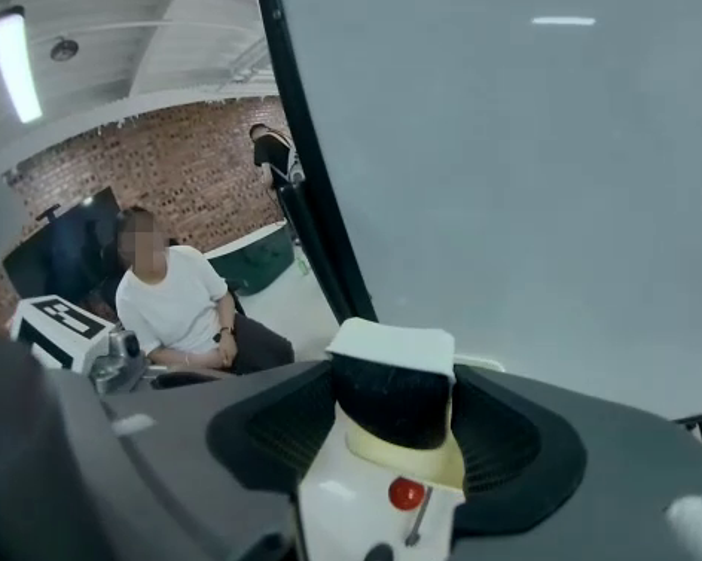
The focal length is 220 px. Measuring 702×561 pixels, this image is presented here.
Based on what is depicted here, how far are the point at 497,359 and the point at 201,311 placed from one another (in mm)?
1155

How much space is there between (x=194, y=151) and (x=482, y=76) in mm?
4091

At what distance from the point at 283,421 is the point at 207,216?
399.6 centimetres

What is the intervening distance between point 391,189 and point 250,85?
456.3cm

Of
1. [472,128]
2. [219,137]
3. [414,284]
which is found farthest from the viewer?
[219,137]

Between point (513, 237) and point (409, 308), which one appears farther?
point (409, 308)

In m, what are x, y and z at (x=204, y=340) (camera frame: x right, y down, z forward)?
(-0.687, 0.284, 0.988)

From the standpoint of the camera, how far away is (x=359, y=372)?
0.087 m

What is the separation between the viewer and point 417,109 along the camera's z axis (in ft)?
0.268

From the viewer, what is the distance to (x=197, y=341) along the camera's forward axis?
963 millimetres

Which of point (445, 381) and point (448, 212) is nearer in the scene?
point (445, 381)

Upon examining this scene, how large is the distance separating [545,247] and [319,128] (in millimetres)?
142

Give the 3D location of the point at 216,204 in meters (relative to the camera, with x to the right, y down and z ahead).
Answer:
(-2.162, -1.135, 3.270)

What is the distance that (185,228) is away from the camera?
3040 millimetres

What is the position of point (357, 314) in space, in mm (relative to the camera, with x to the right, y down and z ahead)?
(5, 30, 199)

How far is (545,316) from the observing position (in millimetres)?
109

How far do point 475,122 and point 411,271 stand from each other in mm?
96

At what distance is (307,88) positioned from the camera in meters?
0.102

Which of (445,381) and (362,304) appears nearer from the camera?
(445,381)

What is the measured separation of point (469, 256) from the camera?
0.115m

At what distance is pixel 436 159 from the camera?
0.092 metres

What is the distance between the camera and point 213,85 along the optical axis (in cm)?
254.9

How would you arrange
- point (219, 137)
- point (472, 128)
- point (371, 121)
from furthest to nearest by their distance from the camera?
point (219, 137) > point (371, 121) > point (472, 128)
